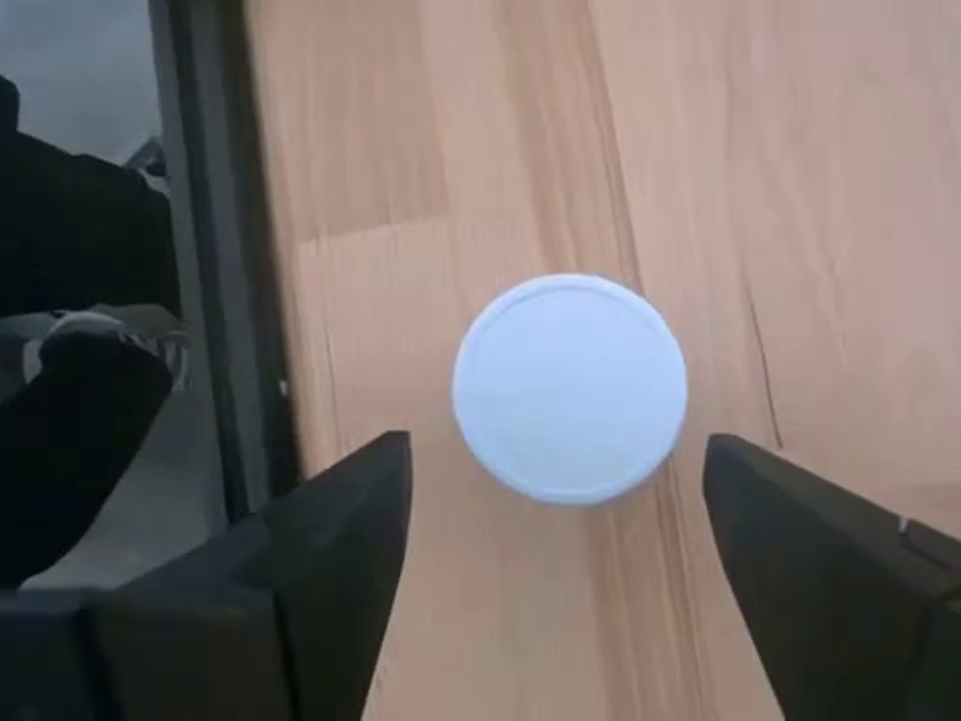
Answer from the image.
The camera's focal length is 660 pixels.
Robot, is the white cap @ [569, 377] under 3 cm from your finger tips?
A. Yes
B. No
A. Yes
